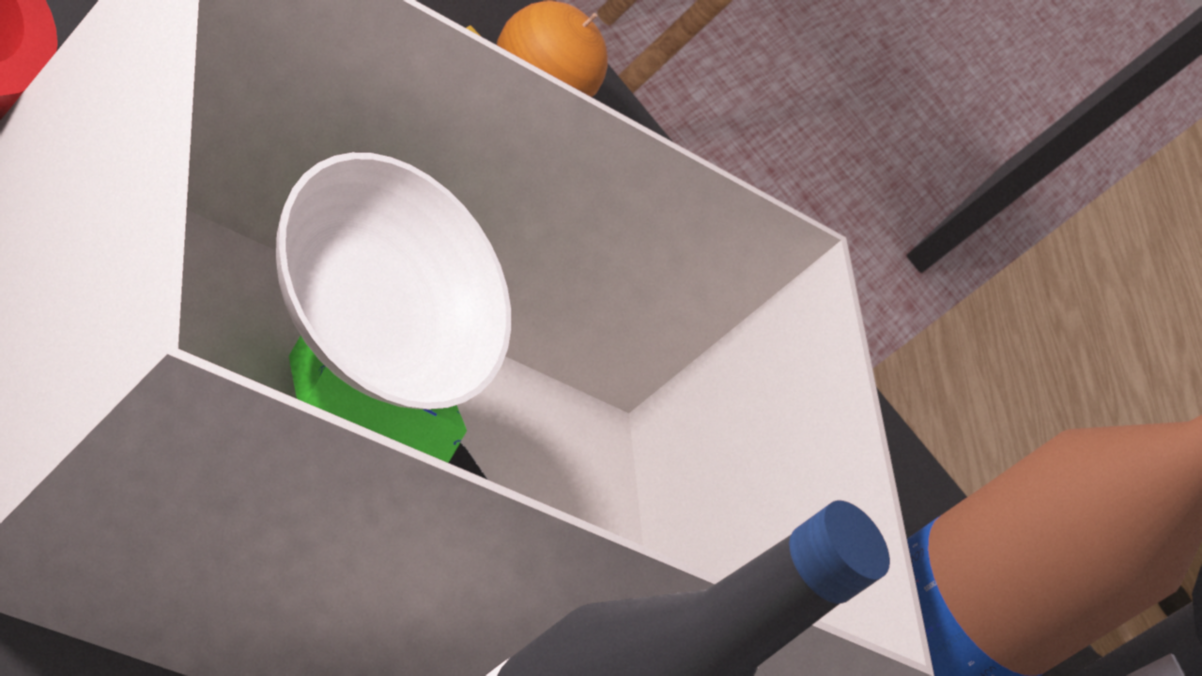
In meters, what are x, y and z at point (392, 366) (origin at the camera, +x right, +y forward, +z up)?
(-0.093, 1.017, -0.013)

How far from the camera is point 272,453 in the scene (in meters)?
0.828

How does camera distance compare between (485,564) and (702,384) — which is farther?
(702,384)

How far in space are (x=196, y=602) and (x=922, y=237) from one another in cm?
248.5

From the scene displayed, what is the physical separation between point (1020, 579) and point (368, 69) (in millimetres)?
374

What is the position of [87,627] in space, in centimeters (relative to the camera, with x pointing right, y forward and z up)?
(-20.4, 90.3, -11.5)

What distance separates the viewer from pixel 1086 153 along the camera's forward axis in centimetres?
386.3

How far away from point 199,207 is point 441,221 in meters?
0.127

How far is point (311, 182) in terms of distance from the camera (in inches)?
39.34

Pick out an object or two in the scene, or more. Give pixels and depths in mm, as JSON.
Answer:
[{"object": "bowl", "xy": [392, 282], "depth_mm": 1038}]

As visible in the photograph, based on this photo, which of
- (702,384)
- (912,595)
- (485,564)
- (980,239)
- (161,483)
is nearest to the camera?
(161,483)

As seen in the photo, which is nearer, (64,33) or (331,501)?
(331,501)

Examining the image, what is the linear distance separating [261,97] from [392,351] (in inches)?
5.25

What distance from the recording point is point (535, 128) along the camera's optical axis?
106.9 centimetres

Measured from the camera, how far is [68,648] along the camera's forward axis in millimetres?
902

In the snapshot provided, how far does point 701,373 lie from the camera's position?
3.926 feet

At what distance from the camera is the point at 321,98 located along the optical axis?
104.4 centimetres

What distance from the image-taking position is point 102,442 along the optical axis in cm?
81.6
